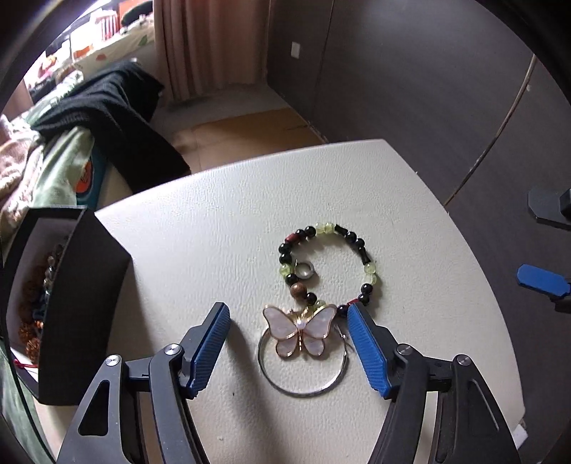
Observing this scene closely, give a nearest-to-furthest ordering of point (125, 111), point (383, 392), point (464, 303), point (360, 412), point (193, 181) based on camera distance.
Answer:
point (383, 392) < point (360, 412) < point (464, 303) < point (193, 181) < point (125, 111)

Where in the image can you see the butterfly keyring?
[301, 334]

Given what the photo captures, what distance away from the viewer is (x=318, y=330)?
117mm

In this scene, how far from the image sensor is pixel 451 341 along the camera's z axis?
115 mm

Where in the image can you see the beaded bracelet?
[328, 264]

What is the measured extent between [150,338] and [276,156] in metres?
0.18

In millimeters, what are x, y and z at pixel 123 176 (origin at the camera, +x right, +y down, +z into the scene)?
(-485, -212, 492)

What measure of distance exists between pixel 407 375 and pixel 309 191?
14.5 cm

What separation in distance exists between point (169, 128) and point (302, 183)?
118.9 centimetres

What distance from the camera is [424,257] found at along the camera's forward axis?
146 mm

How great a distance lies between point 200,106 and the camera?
1.07m

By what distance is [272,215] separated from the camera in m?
0.16

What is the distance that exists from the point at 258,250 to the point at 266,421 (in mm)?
107

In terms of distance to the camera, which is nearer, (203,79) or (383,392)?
(383,392)

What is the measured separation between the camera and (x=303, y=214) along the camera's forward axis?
0.16m

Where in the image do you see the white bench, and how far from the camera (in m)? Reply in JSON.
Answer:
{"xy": [178, 250], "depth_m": 0.139}

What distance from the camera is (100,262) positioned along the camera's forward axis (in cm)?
9.9

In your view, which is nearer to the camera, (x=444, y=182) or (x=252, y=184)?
(x=252, y=184)

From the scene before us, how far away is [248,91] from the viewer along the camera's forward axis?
1.18 meters

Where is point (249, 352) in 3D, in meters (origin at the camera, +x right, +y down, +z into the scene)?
(-0.021, 0.059, 0.113)
